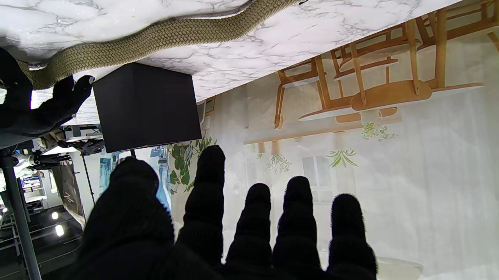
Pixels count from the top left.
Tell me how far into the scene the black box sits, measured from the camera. 14.6 inches
